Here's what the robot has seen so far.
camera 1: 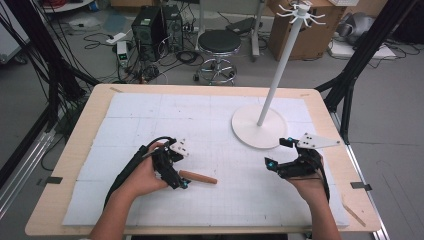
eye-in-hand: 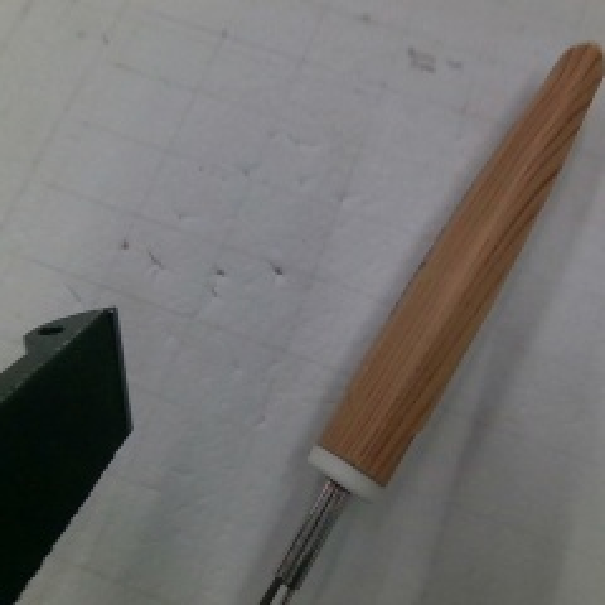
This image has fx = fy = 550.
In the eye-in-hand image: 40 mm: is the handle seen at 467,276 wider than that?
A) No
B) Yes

A) No

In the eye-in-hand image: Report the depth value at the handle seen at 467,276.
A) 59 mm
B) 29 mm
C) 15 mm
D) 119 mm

D) 119 mm

